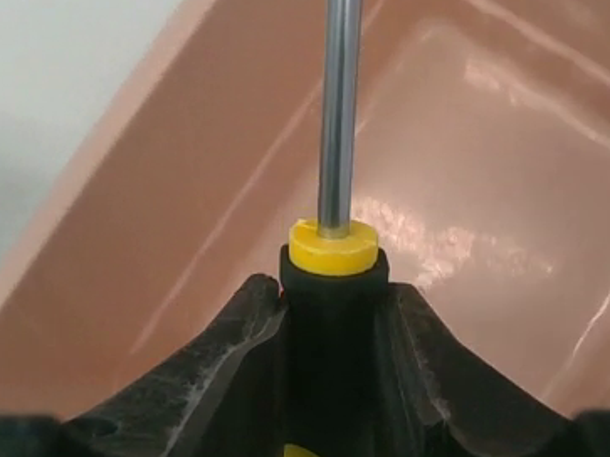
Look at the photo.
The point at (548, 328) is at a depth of 32.2 centimetres.
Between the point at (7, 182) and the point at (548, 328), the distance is 30.2 centimetres.
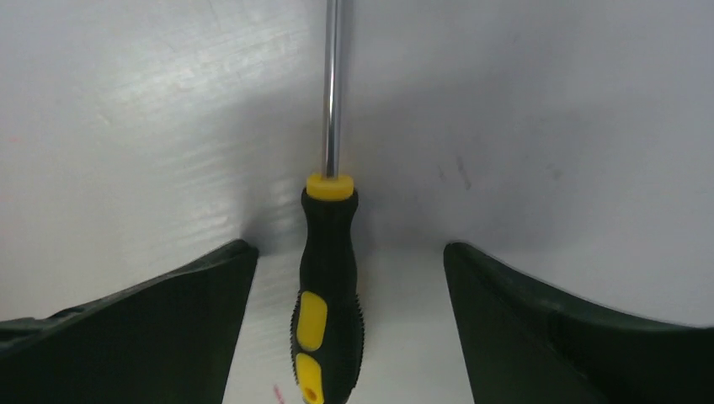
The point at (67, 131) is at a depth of 13.6 centimetres.
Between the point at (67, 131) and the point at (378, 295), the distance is 14.4 centimetres.
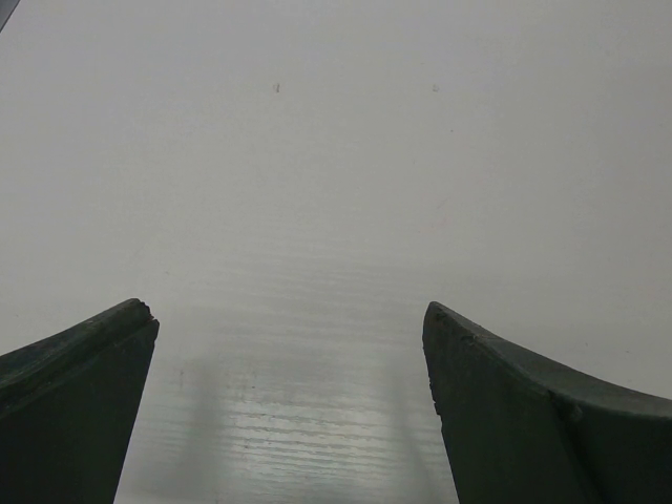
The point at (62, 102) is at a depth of 25.8 centimetres.
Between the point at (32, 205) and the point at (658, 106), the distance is 34.0 centimetres.
